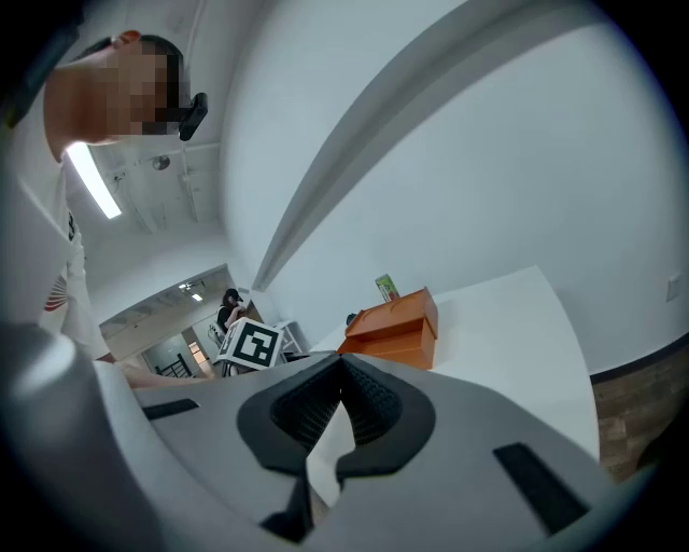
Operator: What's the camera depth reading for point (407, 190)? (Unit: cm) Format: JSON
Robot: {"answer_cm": 59.0}
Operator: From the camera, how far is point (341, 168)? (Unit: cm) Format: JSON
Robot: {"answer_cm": 74.8}
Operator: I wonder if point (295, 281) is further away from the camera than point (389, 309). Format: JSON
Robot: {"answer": true}
